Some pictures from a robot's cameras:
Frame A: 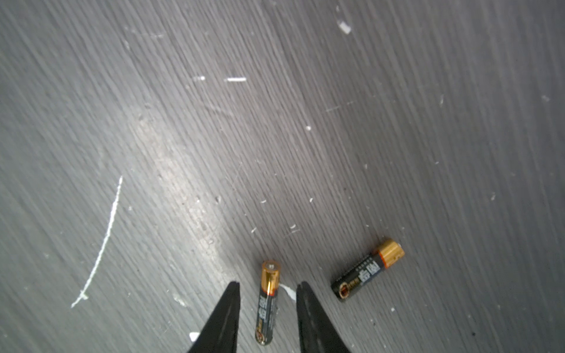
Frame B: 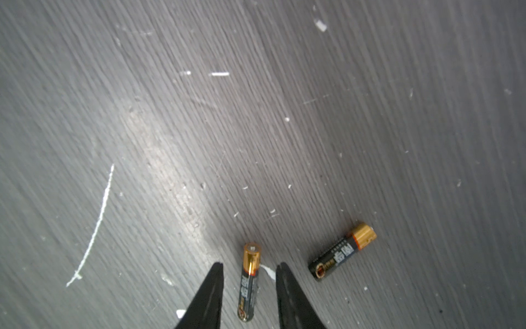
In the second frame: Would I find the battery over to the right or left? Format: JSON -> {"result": "right"}
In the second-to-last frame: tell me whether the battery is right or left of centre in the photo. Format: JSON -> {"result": "right"}
